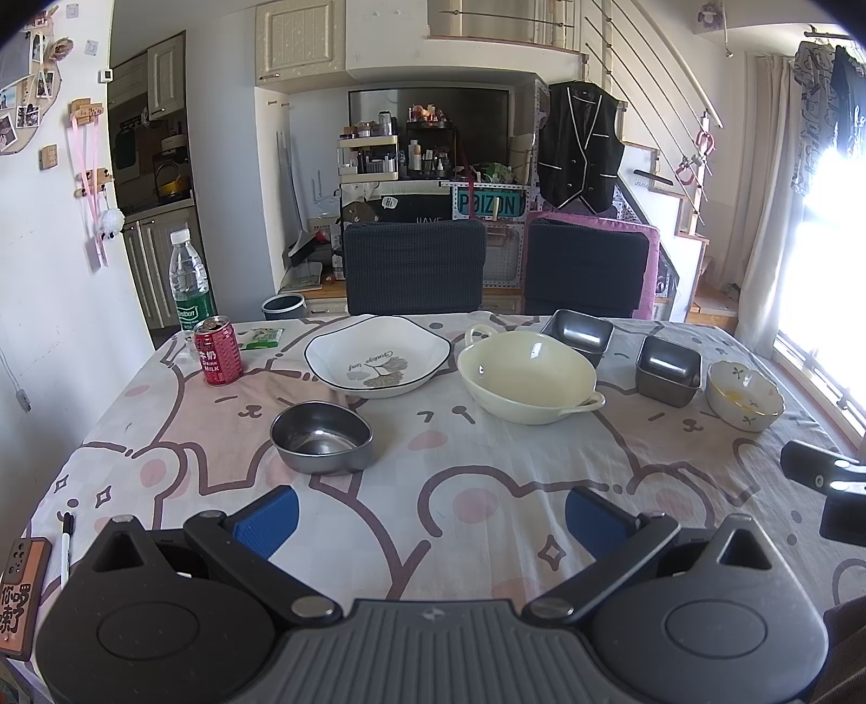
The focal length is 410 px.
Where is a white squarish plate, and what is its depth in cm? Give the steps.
Location: (378, 356)
Endpoints: (303, 356), (446, 359)
Size in the image = sqrt((446 - 303)**2 + (359 - 356)**2) = 143 px
True size ~ 20.1 cm
Depth = focal length * true size / size in the image = 410 * 20.1 / 143 = 57.6 cm
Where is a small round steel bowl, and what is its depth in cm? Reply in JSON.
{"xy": [321, 437], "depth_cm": 44.2}
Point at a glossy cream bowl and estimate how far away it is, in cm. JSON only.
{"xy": [528, 377], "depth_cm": 53.8}
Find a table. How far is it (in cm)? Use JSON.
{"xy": [487, 488], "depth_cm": 39.8}
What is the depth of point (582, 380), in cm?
48.4
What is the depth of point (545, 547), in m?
0.337
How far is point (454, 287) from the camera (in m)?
1.083
